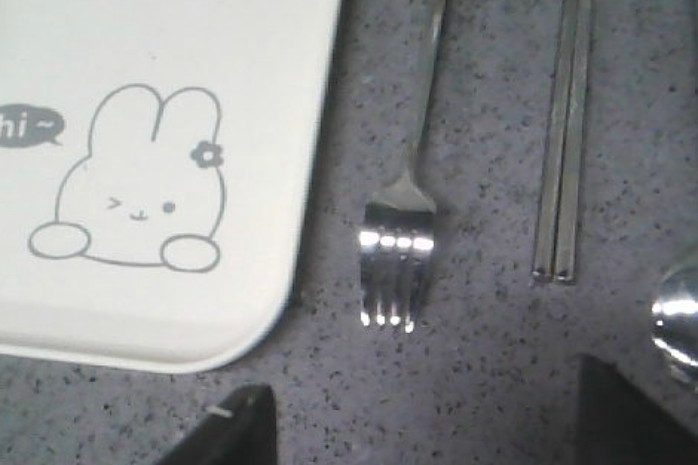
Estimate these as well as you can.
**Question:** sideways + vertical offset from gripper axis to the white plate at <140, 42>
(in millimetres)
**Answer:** 112 mm to the left, then 40 mm up

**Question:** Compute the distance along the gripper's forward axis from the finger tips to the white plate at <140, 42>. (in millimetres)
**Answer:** 194 mm

